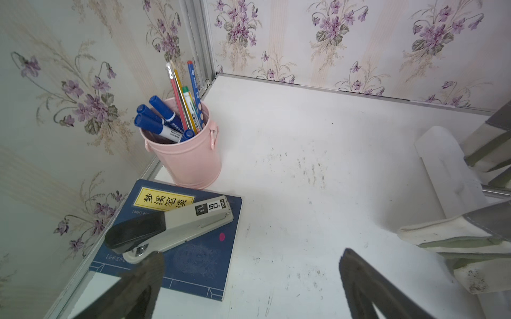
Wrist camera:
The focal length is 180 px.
**Question:** Would you say the stapler at (158,230) is less than 9.5 in from the gripper's fingertips?
**Answer:** yes

